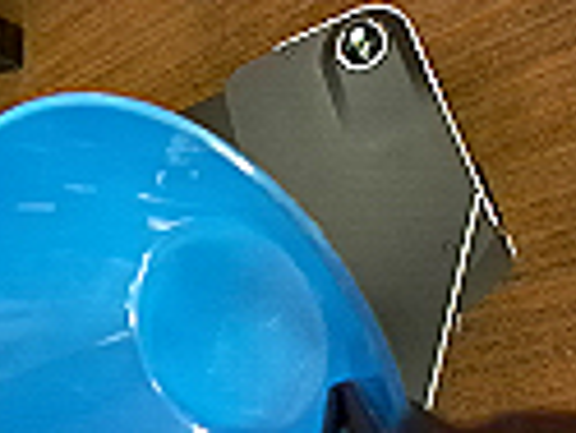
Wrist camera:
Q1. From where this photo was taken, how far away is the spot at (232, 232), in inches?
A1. roughly 6.6 inches

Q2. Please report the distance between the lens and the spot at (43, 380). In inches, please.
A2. roughly 6.7 inches

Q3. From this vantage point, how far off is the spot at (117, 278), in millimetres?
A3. roughly 182 millimetres

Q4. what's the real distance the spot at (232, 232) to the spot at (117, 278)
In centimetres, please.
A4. roughly 5.8 centimetres

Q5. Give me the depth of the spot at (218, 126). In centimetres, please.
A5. roughly 56.8 centimetres

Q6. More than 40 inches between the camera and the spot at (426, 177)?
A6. no

